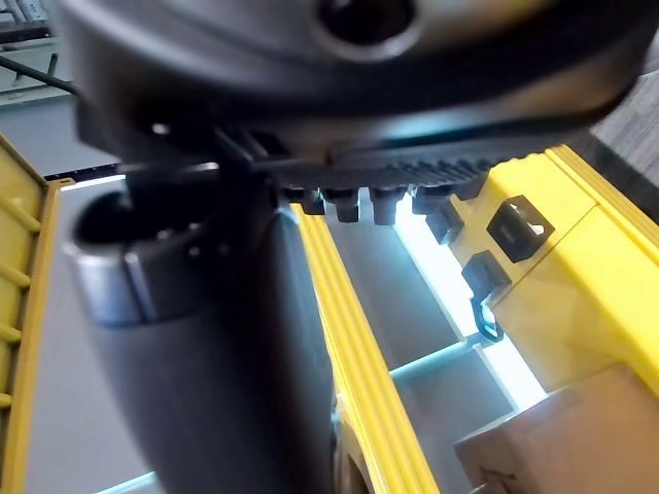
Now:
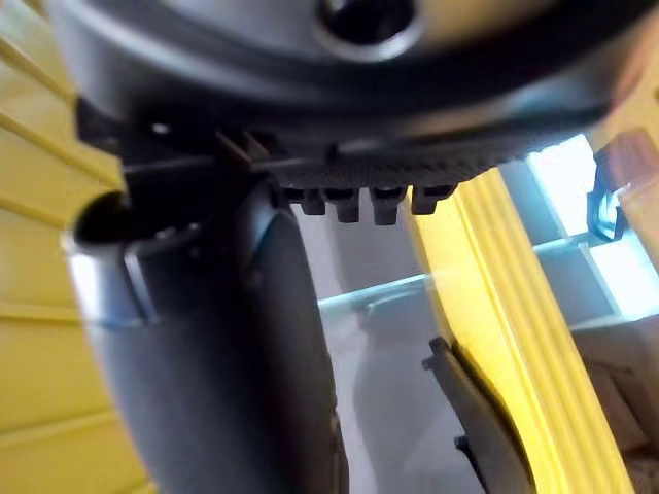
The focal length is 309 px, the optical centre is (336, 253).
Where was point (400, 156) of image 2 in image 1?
on the gripper
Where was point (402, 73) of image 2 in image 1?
on the gripper
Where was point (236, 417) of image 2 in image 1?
on the gripper
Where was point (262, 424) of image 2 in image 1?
on the gripper
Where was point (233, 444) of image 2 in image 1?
on the gripper
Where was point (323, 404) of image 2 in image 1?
on the gripper
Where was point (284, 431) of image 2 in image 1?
on the gripper
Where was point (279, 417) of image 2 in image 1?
on the gripper
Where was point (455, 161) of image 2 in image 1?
on the gripper
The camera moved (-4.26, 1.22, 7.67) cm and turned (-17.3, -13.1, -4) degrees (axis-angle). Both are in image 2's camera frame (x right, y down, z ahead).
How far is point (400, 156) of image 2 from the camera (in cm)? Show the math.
Match in image 1: it moves with the camera, so can't triangulate
Depth ~ 6.6 cm
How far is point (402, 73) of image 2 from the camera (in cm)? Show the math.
Match in image 1: it moves with the camera, so can't triangulate
Depth ~ 5.3 cm
